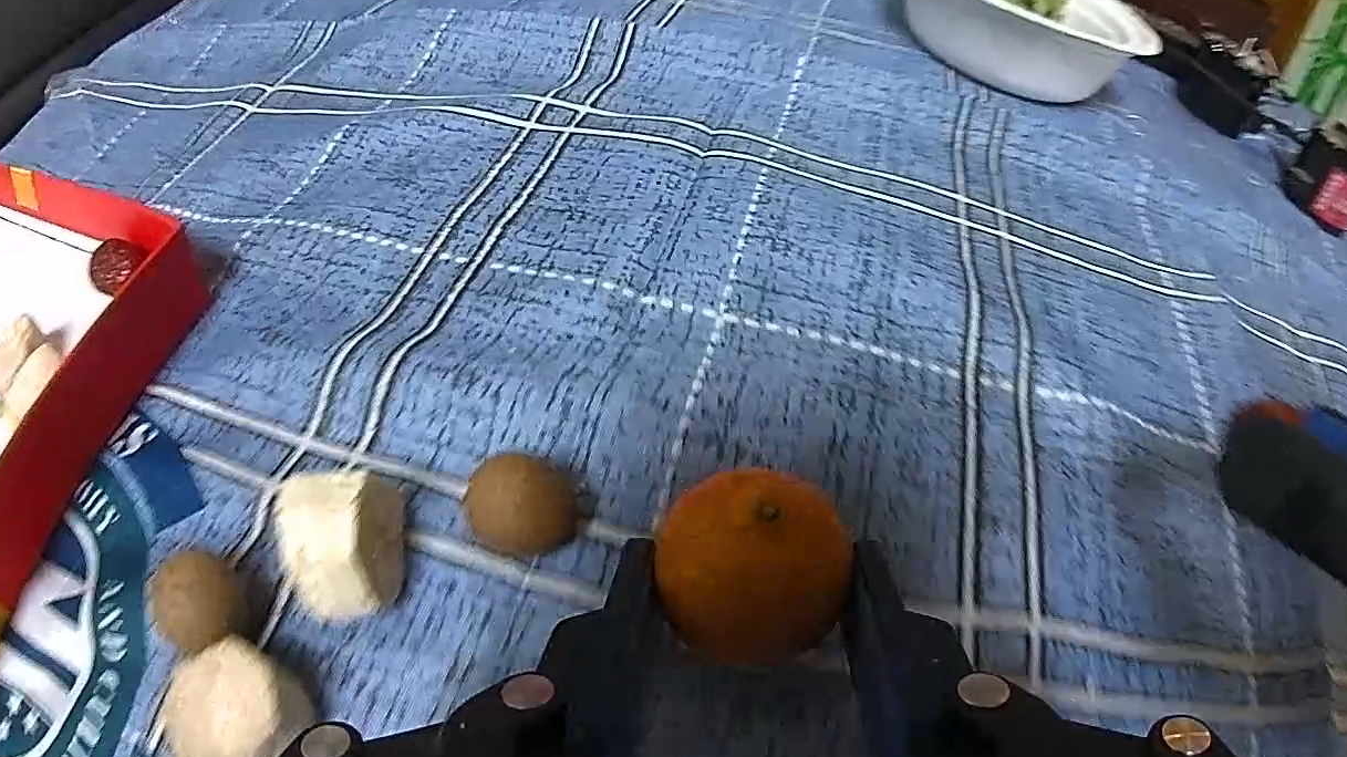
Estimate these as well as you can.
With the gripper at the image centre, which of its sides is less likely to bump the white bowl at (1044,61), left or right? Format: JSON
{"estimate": "left"}

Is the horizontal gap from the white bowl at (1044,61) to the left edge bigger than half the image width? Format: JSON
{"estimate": "yes"}

